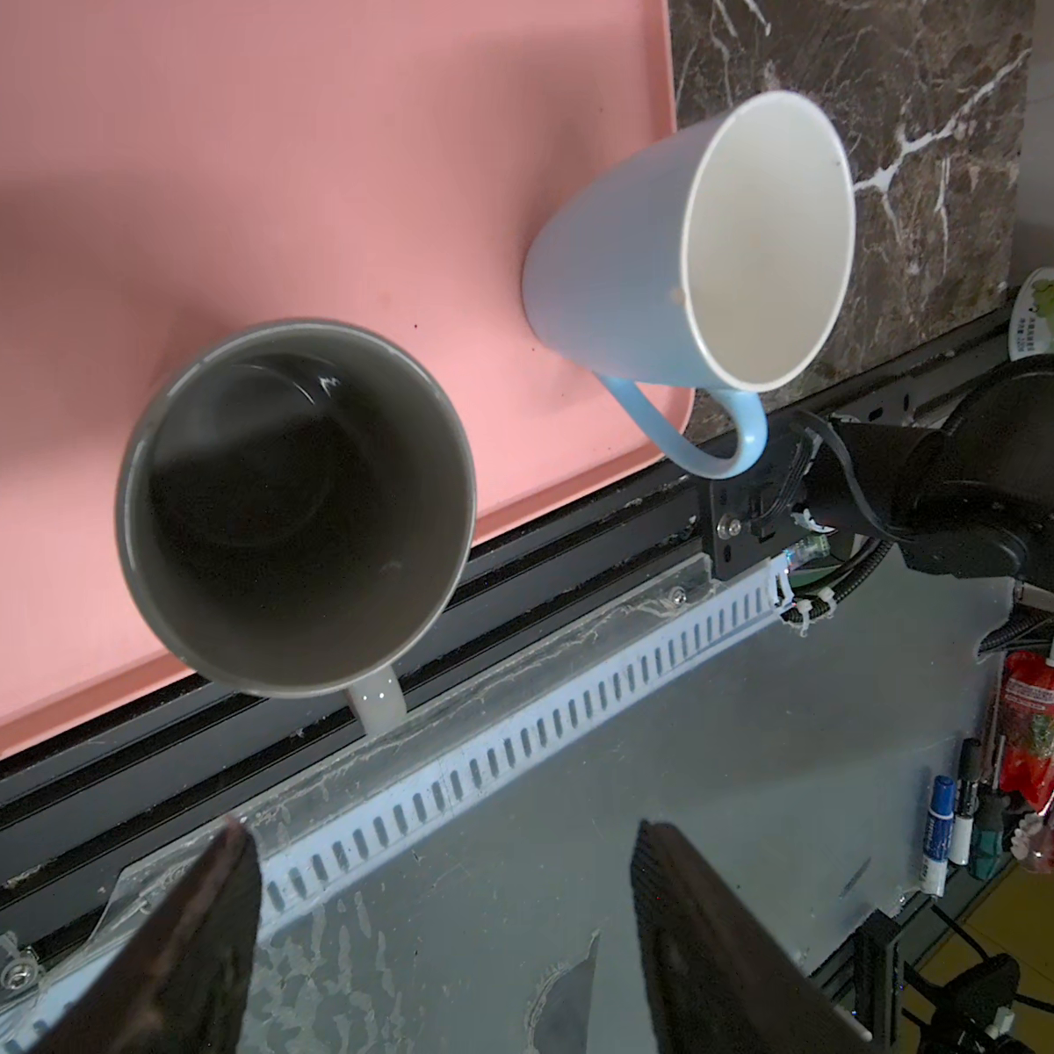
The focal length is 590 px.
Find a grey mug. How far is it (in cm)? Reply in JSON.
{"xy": [296, 488], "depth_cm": 23.7}
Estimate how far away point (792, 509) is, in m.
0.37
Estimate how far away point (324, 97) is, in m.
0.22
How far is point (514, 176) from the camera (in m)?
0.26
